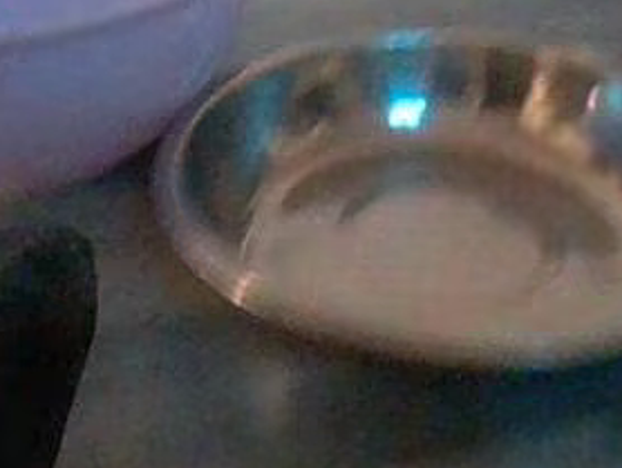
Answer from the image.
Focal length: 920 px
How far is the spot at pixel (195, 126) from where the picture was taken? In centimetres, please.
22.4 centimetres

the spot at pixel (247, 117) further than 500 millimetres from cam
no

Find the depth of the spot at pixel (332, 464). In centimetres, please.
17.8 centimetres

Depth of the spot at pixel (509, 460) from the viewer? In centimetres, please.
18.0 centimetres

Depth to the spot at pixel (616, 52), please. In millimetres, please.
323 millimetres

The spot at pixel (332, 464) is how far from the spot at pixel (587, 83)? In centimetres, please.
13.0 centimetres

